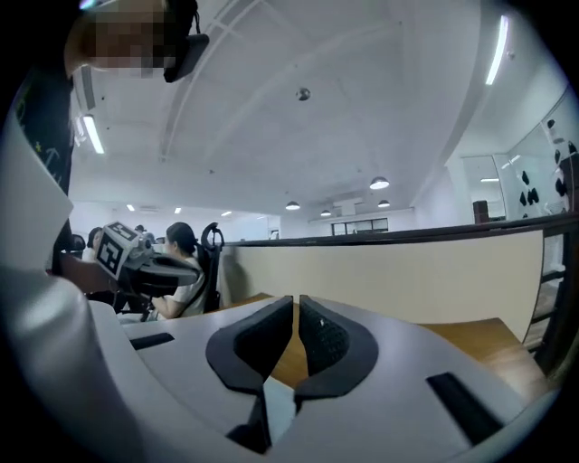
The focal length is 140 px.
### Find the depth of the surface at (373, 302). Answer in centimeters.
about 36.9 cm

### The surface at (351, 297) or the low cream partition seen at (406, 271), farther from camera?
the surface at (351, 297)

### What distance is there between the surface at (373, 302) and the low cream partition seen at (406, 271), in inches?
about 5.5 in

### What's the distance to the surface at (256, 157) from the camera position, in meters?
about 3.378 m

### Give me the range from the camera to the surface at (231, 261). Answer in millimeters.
about 900 mm

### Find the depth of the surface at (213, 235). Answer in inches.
about 29.8 in

